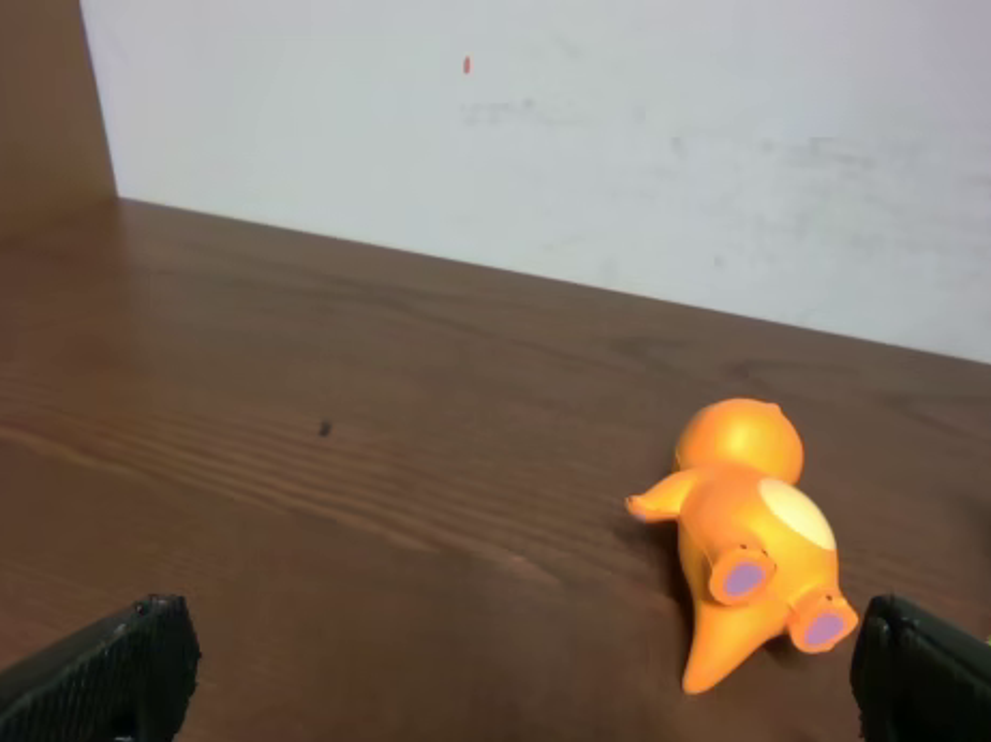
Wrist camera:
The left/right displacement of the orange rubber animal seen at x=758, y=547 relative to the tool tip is 3.7 in right.
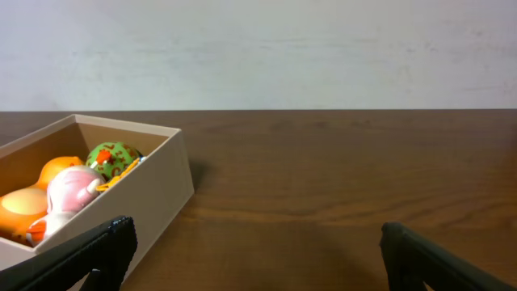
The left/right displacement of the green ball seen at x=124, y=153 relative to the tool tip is 6.7 in left.
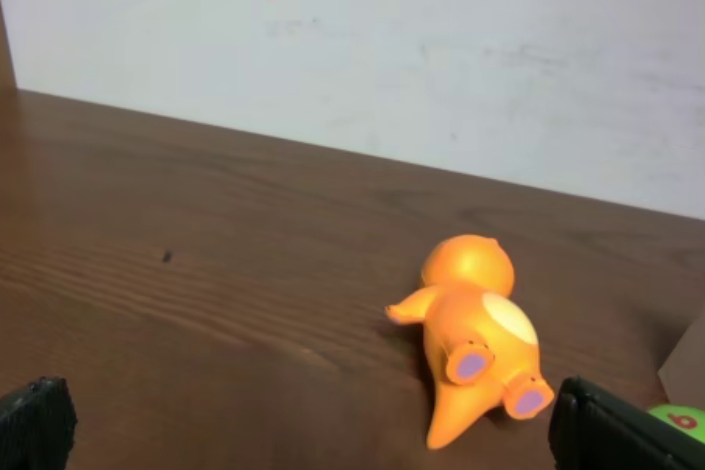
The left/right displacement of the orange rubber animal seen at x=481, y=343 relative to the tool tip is 3.7 in right.
